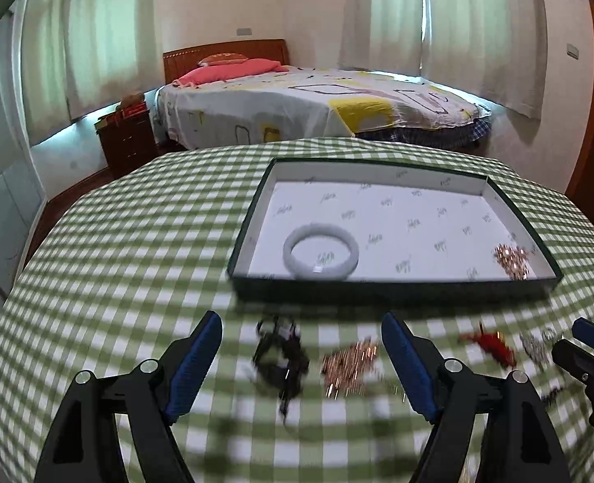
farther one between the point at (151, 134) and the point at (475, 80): The point at (151, 134)
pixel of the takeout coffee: Not in view
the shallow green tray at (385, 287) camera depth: 17 cm
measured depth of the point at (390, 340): 10 cm
